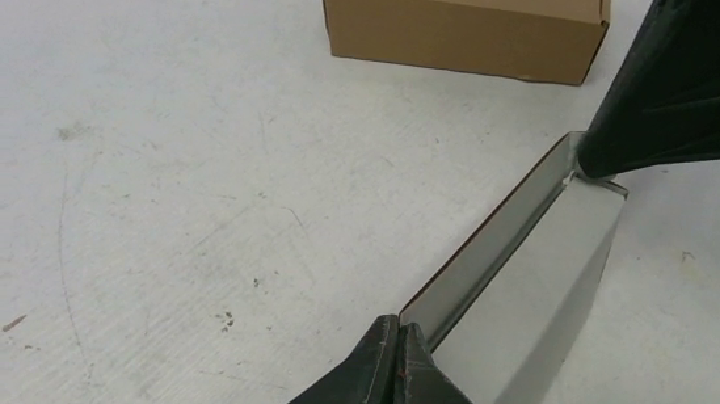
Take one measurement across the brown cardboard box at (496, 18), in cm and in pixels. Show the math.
Real size ≈ 18.0 cm
Edges: (325, 18), (609, 18)
Apparent size = 609 − 325 = 284 px
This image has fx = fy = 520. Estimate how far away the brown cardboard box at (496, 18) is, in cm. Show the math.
Distance from the camera = focal length × real size / apparent size = 520 × 18.0 / 284 = 33.0 cm
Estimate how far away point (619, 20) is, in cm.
39.0
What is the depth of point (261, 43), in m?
0.364
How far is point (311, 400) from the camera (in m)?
0.088
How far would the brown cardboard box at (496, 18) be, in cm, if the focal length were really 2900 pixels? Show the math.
Distance from the camera = focal length × real size / apparent size = 2900 × 18.0 / 284 = 183.8 cm
